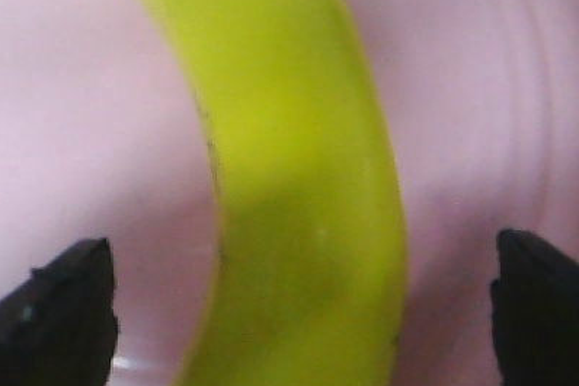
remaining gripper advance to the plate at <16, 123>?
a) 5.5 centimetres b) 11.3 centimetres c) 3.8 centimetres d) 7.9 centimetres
a) 5.5 centimetres

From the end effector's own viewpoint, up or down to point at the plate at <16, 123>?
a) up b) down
a) up

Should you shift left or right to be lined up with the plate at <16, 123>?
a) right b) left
b) left

